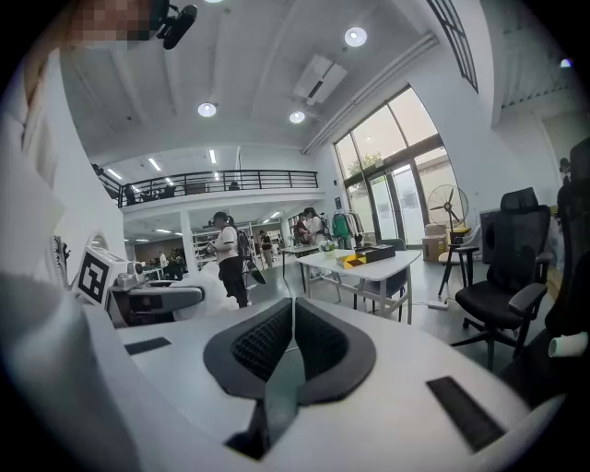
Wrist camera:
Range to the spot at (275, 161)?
5.50 metres

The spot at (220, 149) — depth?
5.13 metres

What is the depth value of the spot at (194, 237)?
4.51 metres

